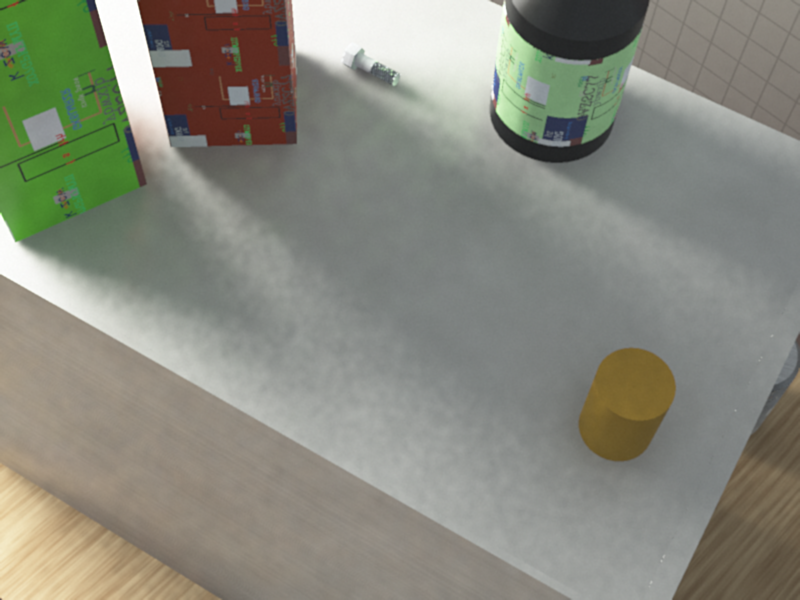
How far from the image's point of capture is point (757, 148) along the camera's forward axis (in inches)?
25.33

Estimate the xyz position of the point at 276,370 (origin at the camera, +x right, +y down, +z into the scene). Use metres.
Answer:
(-0.059, 0.034, 0.571)

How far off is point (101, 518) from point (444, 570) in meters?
0.480

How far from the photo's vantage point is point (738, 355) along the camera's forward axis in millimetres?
581

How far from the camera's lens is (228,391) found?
1.853 feet

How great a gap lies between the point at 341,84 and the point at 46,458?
41.9 cm

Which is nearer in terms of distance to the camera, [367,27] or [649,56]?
[367,27]

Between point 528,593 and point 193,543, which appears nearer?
point 528,593

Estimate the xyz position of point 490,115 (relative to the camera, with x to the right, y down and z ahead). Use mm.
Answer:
(49, -101, 648)

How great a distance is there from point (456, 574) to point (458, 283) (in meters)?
0.143

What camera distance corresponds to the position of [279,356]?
22.62 inches

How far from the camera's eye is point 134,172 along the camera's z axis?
60.7 centimetres

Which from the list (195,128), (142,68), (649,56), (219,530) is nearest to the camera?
(195,128)

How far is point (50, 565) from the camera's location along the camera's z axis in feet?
3.246

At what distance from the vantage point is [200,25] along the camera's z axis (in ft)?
1.814

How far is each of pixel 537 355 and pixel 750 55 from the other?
0.724 m

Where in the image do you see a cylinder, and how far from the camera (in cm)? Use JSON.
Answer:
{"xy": [626, 404], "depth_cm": 51.4}

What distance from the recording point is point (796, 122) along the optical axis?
1.199 metres
